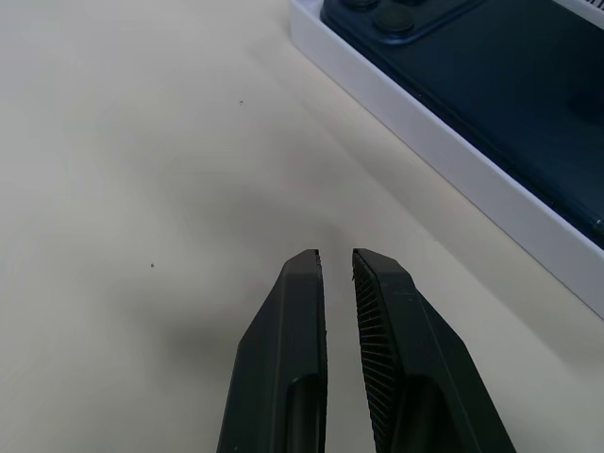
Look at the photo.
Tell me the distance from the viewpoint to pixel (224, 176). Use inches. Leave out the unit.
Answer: 5.0
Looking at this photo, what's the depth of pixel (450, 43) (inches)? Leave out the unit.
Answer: 5.2
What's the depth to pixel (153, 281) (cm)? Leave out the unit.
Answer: 11.3
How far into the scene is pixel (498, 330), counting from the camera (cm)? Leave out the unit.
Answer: 10.9
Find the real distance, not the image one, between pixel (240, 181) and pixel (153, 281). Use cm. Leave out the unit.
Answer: 4.3
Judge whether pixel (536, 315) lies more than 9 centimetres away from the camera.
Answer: yes
